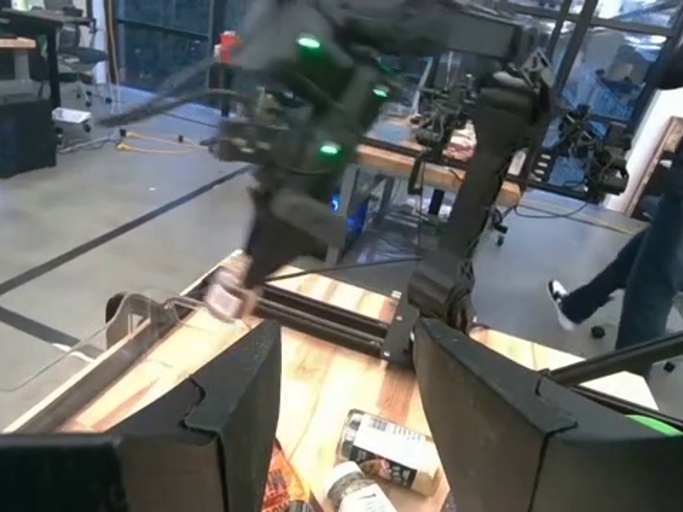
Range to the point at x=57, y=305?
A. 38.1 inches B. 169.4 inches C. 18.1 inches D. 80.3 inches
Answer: D
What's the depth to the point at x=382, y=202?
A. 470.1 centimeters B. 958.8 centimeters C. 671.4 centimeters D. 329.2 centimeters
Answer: D
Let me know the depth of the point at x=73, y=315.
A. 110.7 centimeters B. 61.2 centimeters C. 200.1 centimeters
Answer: C
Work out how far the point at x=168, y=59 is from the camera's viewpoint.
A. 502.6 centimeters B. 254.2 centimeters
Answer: A
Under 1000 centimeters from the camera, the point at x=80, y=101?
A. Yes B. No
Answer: A
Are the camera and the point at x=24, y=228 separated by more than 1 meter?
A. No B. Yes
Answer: B
